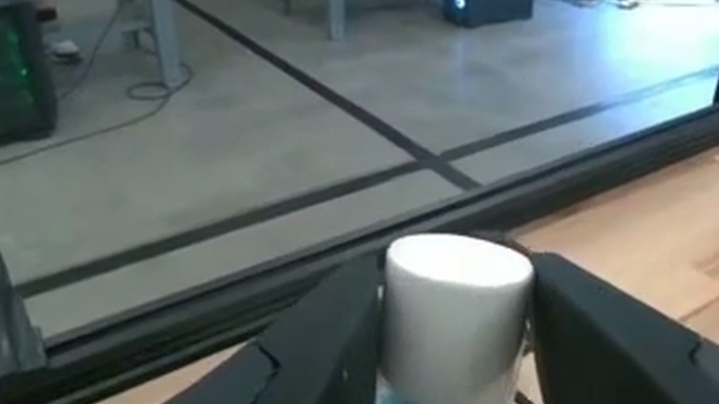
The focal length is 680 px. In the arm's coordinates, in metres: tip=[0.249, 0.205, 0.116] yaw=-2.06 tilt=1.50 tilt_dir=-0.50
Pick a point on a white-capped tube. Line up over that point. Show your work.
White-capped tube: pixel (455, 301)
Going straight down, the gripper lands at: (460, 280)
Offset right in the image ≈ -0.002 m
Offset up in the image ≈ -0.013 m
Image right, in the arm's axes = (cos(yaw), sin(yaw)) = (cos(-2.06), sin(-2.06)) = (-0.470, -0.883)
Image up, in the arm's axes = (-sin(yaw), cos(yaw)) = (0.883, -0.470)
Move = offset right · image right + offset up · image up = -0.002 · (-0.470, -0.883) + (-0.013) · (0.883, -0.470) = (-0.011, 0.008) m
New position = tip + move = (0.249, 0.205) + (-0.011, 0.008) = (0.238, 0.213) m
Distance to move = √((-0.011)² + 0.008²) = 0.014 m
Already lined up (within 0.02 m)? 0.014 < 0.02, so yes
